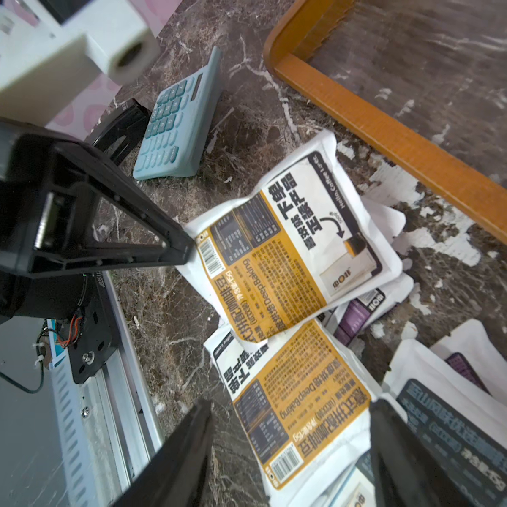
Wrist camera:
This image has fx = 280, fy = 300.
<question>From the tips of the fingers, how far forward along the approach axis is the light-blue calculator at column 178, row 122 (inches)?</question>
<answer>10.9 in.</answer>
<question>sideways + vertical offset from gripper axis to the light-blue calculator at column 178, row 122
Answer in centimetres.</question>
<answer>12.5 cm left / 6.9 cm up.</answer>
